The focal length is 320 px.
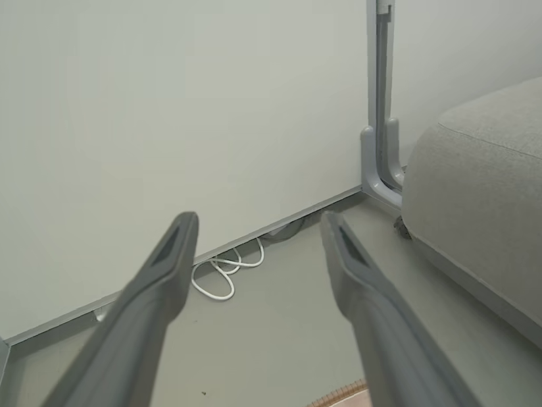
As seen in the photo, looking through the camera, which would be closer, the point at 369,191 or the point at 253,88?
the point at 253,88

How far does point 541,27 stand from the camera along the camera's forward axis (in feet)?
3.12

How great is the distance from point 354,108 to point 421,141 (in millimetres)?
238

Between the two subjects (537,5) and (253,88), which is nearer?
(253,88)

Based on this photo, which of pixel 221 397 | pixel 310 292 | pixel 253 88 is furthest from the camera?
pixel 310 292

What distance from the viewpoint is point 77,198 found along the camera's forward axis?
23.65 inches

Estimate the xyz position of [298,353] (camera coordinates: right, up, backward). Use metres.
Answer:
(0.053, -0.284, -0.615)

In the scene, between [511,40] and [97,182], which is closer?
[97,182]

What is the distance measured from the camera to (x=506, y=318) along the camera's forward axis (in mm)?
527

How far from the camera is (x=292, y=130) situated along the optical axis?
2.414 feet

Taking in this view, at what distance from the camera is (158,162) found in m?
0.64

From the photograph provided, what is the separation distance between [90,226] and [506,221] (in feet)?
2.34

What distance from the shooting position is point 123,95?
0.56 meters

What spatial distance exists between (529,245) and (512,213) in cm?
4.8

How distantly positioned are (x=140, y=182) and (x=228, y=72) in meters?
0.28

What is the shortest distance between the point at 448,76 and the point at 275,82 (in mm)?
534

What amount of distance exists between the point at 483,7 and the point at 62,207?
1107 mm

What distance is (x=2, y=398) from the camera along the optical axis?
63.3cm

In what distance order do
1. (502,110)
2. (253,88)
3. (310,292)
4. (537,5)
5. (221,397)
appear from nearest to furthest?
(502,110) < (221,397) < (253,88) < (310,292) < (537,5)

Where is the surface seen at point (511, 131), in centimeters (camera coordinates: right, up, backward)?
(34.7, 10.4, -45.7)

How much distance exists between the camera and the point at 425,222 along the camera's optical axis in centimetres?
60.6

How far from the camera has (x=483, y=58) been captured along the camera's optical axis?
35.34 inches

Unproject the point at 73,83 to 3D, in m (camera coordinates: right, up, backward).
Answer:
(-0.326, 0.198, -0.519)
